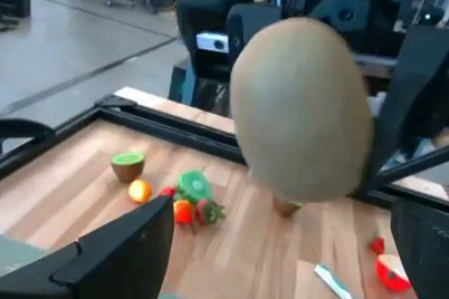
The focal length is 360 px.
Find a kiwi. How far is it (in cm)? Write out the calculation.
Pixel: (127, 161)
Edges: (112, 167), (143, 167)
Apparent size = 143 - 112 = 31 px
Actual size: about 4.4 cm
Depth = focal length * actual size / apparent size = 360 * 4.4 / 31 = 51.1 cm
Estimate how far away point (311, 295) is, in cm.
43.9
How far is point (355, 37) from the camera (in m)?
0.18
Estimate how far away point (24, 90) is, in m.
2.64
